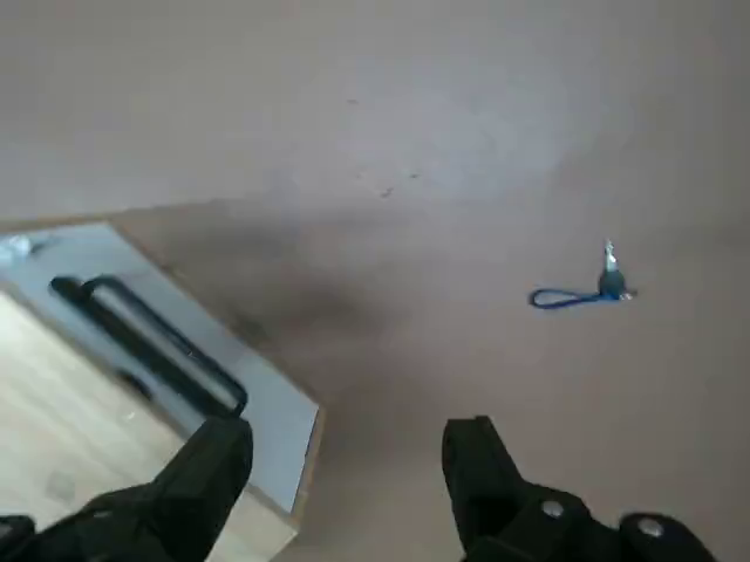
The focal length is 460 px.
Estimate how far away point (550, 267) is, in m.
0.519
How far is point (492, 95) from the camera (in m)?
0.479
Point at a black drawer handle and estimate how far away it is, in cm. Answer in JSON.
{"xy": [79, 295], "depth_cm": 36.6}
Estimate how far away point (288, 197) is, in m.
0.505
